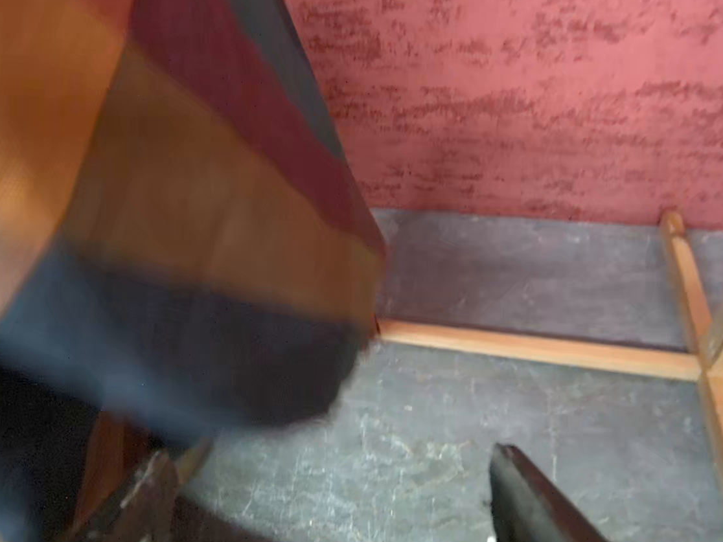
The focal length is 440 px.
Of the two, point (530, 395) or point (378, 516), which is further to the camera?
point (530, 395)

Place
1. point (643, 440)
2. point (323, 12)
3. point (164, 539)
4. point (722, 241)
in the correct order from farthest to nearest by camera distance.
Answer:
point (722, 241) → point (323, 12) → point (643, 440) → point (164, 539)

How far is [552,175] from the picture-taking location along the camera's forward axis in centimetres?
42.4

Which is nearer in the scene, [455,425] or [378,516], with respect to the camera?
[378,516]

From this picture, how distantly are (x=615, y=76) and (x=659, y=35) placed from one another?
36mm

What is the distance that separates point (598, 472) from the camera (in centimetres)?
32.3

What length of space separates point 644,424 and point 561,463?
0.064 m

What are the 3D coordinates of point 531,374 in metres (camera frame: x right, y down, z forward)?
(0.133, 0.075, 0.370)

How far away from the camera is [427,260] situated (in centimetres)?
45.9

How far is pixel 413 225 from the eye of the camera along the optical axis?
49.3 cm

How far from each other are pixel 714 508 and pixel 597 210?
0.235 m

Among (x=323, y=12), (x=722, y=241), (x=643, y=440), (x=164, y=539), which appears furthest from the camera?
(x=722, y=241)

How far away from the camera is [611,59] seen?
0.329 metres

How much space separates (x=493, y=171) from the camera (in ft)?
1.448

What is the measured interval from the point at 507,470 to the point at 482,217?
1.328ft

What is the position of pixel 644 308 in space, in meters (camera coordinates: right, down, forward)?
(0.230, 0.026, 0.383)

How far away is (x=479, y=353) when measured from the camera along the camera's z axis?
0.389 meters

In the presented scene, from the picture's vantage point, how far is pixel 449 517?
32.5cm

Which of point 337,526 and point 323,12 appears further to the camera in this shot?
point 323,12

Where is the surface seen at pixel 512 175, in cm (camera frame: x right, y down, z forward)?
(14.7, -9.0, 43.9)

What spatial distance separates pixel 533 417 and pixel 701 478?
99 mm

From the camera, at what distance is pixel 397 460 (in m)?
0.352

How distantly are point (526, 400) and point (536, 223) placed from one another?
17.6 cm
